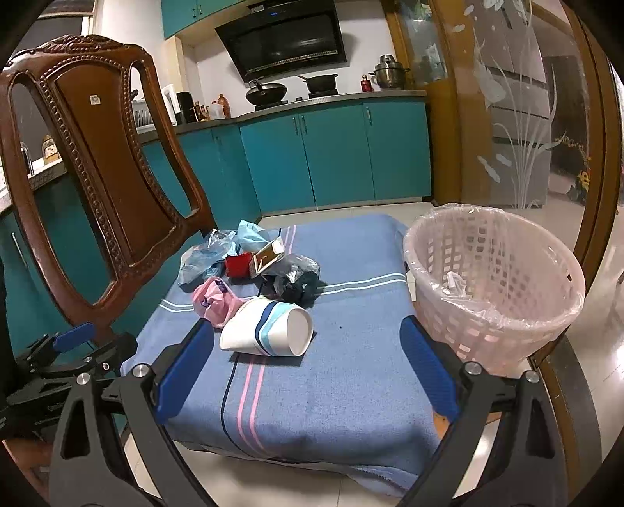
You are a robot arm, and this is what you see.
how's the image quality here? it's evenly lit and mostly sharp, with wide-angle distortion and dark rounded corners.
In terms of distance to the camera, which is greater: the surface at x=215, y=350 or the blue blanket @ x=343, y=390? The surface at x=215, y=350 is the more distant one.
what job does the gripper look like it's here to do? probably clearing trash into a bin
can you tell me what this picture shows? a two-fingered gripper with blue pads faces a blue cloth-covered surface with a pile of litter on it, next to a lined pale pink basket, a carved wooden chair and a kitchen with teal cabinets.
